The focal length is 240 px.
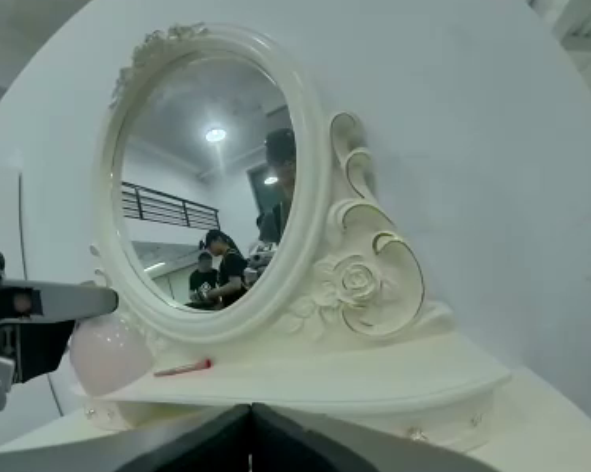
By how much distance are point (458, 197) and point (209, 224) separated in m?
0.399

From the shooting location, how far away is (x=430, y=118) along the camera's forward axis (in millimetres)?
330

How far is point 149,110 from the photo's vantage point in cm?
49.0

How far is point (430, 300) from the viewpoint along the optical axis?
0.294 meters

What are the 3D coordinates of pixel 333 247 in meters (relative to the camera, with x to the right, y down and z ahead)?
(0.051, 0.015, 0.325)

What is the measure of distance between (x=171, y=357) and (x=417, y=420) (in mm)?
419

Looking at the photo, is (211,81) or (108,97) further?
(108,97)

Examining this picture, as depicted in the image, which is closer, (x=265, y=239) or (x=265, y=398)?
(x=265, y=398)

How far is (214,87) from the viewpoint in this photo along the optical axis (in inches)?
17.57

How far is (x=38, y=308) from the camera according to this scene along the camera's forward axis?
10.8 cm

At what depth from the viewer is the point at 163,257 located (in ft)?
1.482

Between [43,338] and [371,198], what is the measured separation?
382 mm

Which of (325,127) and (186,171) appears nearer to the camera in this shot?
(325,127)

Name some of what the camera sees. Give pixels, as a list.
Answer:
- pink container (111,354)

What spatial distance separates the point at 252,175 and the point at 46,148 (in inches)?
37.79

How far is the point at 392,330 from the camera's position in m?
0.293

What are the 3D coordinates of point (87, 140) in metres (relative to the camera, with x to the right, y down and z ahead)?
(-0.561, -0.306, 0.523)

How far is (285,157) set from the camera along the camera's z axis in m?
0.380
